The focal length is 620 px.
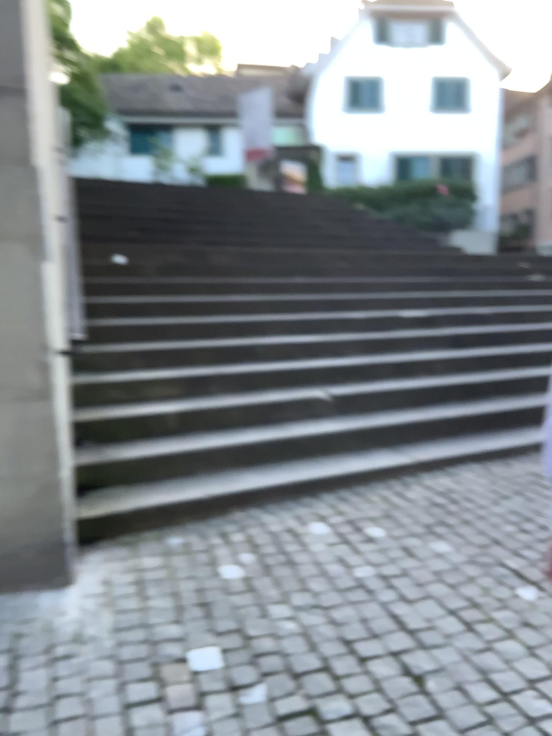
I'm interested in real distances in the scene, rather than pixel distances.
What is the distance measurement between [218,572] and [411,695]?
0.97 meters

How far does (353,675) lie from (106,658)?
81 centimetres

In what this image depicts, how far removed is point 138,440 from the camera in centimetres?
351

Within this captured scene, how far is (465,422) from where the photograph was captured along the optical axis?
438 cm

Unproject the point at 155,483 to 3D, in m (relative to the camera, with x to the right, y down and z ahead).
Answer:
(-0.62, 0.64, 3.25)

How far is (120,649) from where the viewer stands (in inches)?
82.4

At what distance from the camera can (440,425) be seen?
429cm

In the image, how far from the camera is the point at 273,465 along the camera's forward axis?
3.53 metres

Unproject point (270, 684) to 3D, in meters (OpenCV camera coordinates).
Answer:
(-0.01, 1.00, 1.92)

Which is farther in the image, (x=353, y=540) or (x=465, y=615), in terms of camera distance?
(x=353, y=540)

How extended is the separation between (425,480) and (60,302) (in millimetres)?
2297

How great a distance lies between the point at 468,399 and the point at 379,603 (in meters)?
2.61

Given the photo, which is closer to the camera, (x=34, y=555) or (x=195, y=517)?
(x=34, y=555)

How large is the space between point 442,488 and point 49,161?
2.60 meters

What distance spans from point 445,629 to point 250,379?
2.38 m

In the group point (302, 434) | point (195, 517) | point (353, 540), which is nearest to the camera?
point (353, 540)

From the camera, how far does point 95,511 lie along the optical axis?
9.76ft

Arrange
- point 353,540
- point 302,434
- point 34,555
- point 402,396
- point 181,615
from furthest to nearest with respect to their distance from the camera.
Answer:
point 402,396 > point 302,434 > point 353,540 > point 34,555 > point 181,615

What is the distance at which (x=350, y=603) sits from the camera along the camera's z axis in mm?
2367

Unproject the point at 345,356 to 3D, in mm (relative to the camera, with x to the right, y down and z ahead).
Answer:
(554, -27, 4918)

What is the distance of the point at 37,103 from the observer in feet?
7.62

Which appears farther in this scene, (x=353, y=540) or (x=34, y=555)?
(x=353, y=540)

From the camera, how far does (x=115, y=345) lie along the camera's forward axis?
4.32 metres
